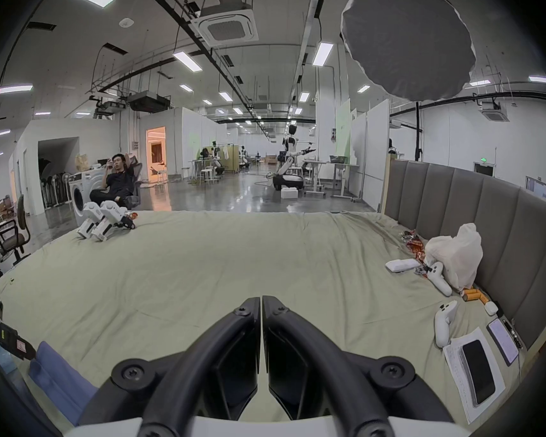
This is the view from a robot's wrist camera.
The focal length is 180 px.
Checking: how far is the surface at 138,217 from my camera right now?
92 centimeters
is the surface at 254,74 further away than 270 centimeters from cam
Yes
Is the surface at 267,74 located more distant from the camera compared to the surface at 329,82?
Yes
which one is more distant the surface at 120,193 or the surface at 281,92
The surface at 281,92
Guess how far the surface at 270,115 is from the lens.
671 centimeters
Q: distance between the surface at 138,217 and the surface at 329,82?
651 centimeters
